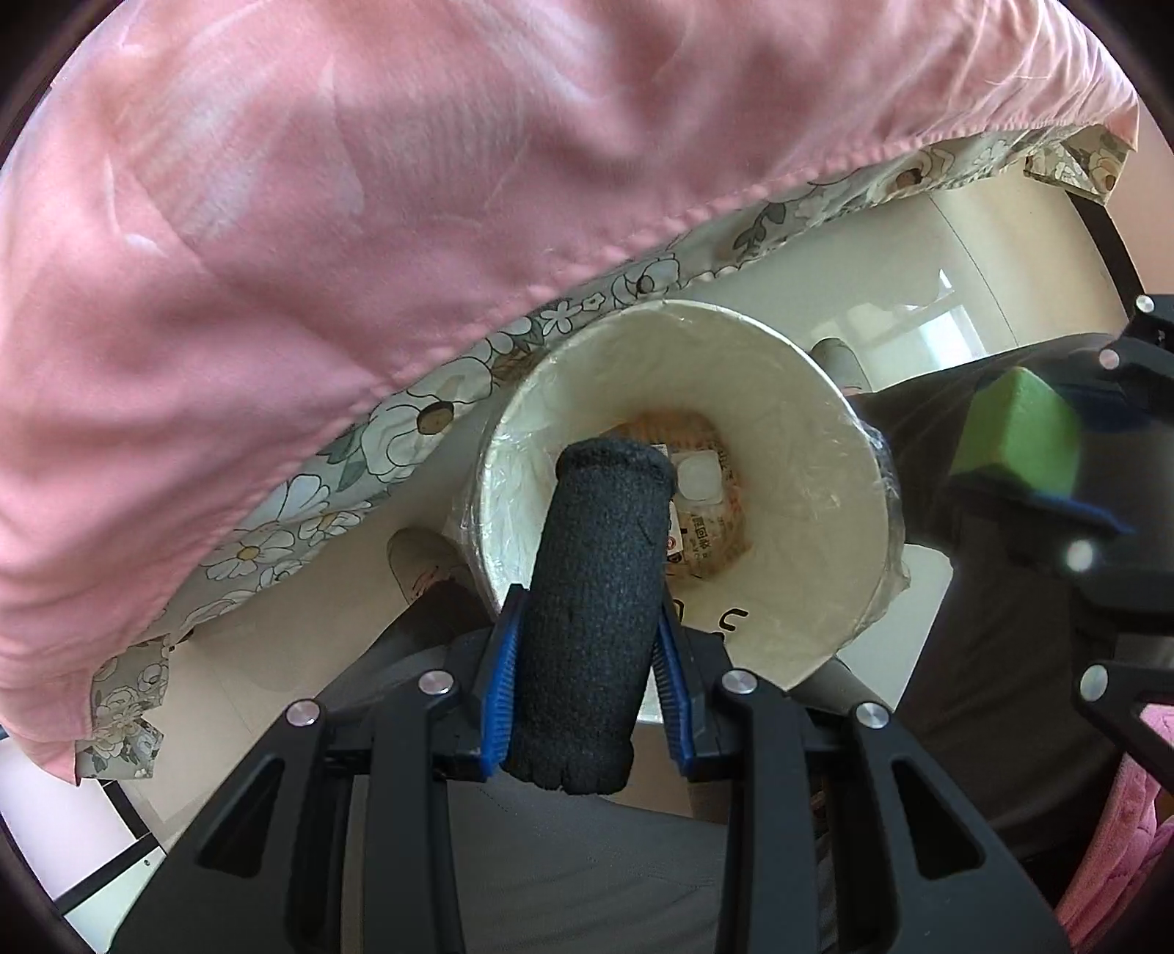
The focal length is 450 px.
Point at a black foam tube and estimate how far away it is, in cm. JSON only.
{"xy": [596, 588], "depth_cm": 9.6}
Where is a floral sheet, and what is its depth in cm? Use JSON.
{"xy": [336, 488], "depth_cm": 20.6}
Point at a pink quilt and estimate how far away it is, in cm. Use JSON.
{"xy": [263, 213], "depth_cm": 6.2}
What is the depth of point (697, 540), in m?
0.51
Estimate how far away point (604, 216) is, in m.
0.12
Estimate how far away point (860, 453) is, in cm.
23.5
